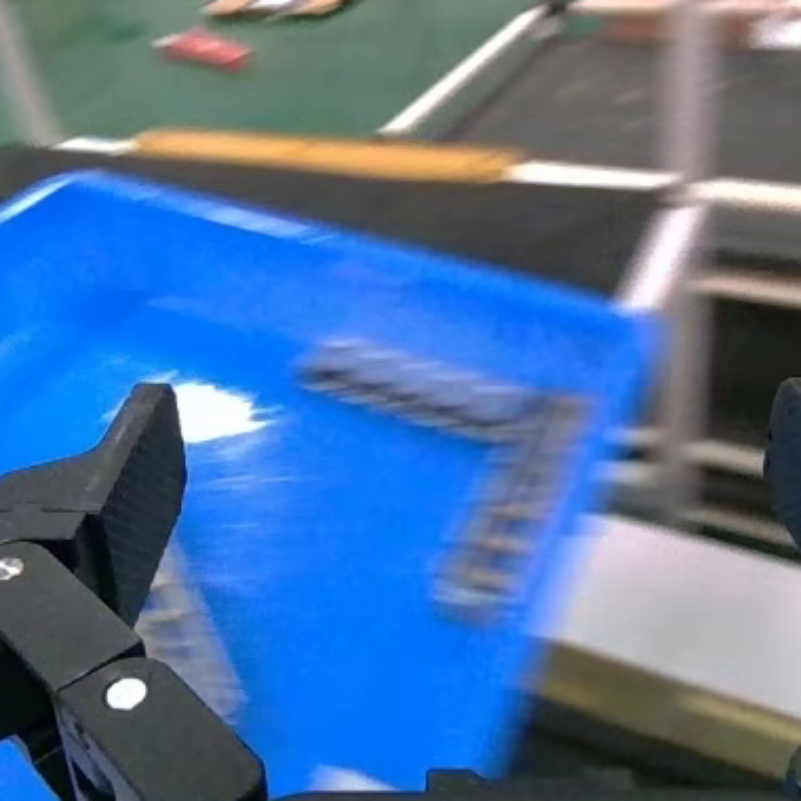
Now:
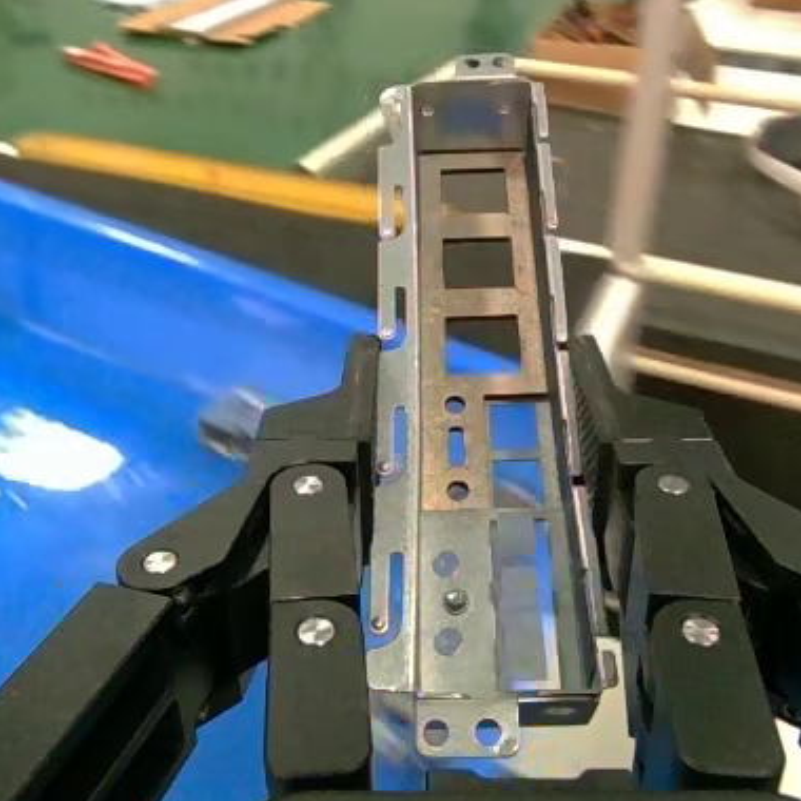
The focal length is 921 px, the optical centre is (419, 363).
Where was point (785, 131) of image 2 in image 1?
out of view
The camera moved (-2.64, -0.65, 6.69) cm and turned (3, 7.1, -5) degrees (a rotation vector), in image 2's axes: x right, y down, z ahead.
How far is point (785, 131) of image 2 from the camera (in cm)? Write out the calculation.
In image 1: out of view, so can't triangulate
Estimated depth ≈ 148.3 cm
